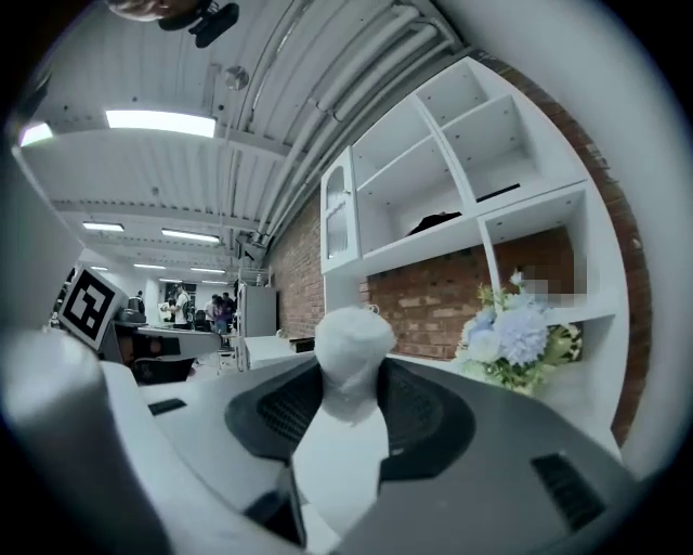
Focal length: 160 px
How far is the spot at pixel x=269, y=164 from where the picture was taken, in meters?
About 1.67 m.
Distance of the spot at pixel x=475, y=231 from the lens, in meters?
0.38 m.
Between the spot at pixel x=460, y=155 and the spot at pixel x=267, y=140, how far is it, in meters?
The distance is about 1.87 m.
